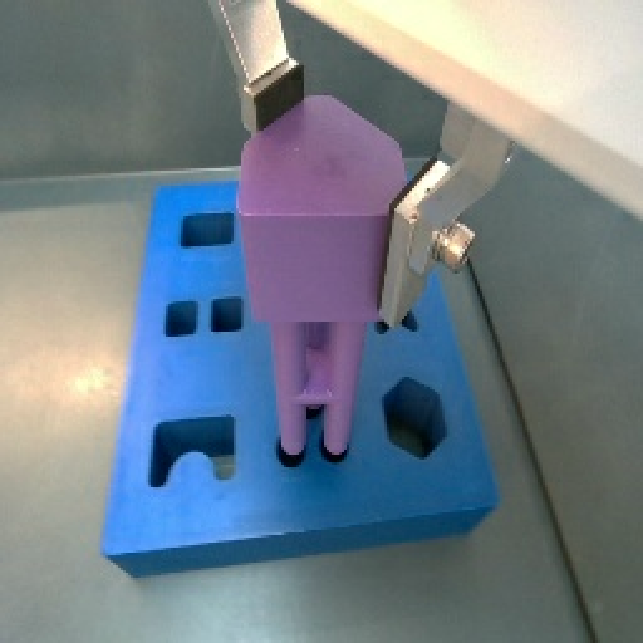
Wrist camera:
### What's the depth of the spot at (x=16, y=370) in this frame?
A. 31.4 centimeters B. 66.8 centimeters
A.

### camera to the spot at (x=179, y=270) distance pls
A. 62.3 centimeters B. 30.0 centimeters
B.

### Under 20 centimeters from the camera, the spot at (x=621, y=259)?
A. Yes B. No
B.

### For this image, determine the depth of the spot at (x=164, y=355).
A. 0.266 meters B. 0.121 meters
A.

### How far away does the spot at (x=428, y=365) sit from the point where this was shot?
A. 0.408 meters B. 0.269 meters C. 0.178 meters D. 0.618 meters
B.

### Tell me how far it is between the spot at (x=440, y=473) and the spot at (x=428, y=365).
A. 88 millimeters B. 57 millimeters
B.

